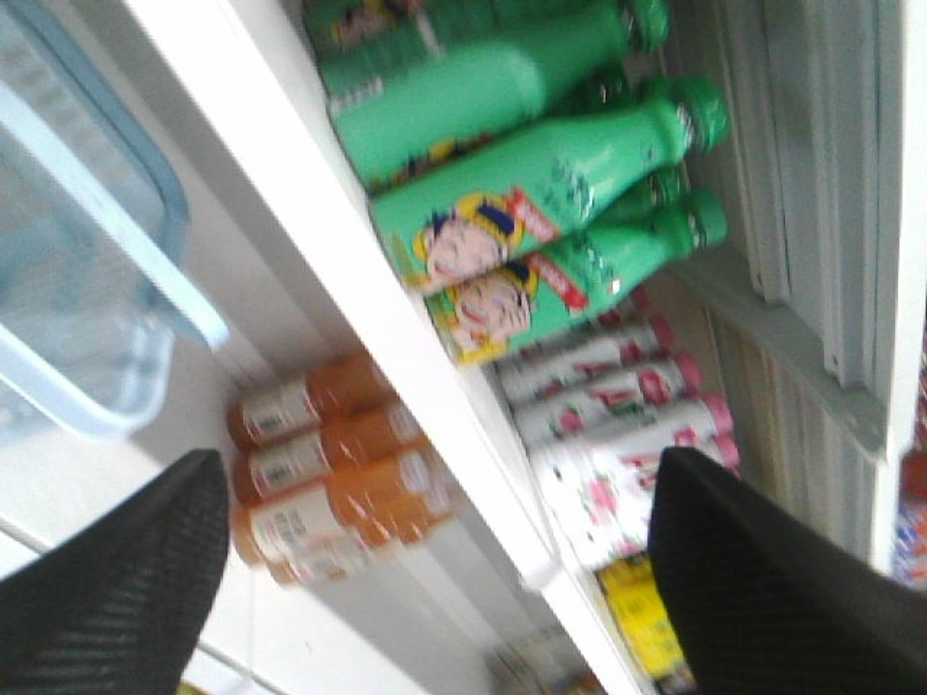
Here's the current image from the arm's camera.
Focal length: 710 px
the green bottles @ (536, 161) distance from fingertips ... 30.3 cm.
